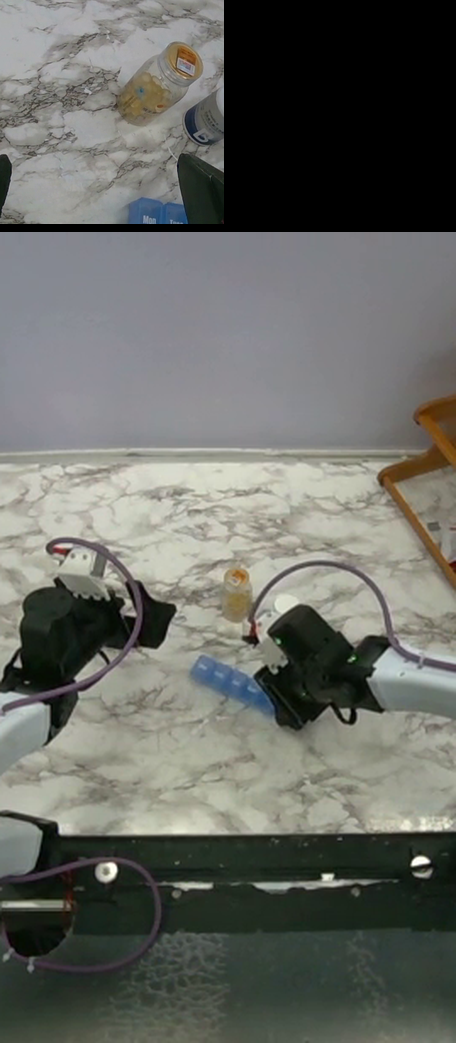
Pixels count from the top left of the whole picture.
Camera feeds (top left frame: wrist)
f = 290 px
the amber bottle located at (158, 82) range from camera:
25.9cm
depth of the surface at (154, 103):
27.7cm
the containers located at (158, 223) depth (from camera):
25.6cm
